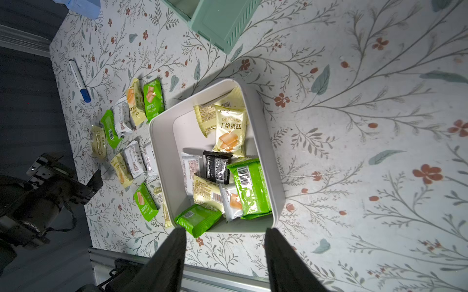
Would panning the wrist camera slightly right bring the white packet at (122,124) nearer the image centre? No.
Mirror the photo across its vertical centre line. From the green packet at (246,169), which way is the white packet at (122,124) now, left or right? Right.
If the two were slid sideways, each keeping its distance from the camera, until they overlapped in the picture, which of the white packet at (122,124) or the green packet at (246,169) would be on top? The green packet.
